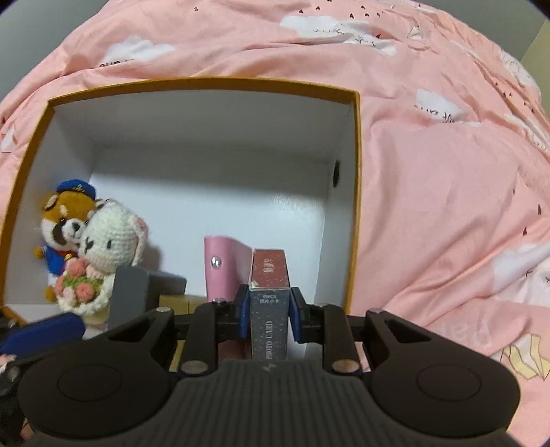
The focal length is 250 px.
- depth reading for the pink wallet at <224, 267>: 17 cm
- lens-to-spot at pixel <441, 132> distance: 26 cm
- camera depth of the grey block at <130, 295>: 16 cm
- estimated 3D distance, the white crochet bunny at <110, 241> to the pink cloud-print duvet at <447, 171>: 31 cm
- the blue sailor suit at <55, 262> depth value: 19 cm
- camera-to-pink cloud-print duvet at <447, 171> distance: 21 cm
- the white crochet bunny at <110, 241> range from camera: 17 cm
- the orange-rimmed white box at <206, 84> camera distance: 16 cm
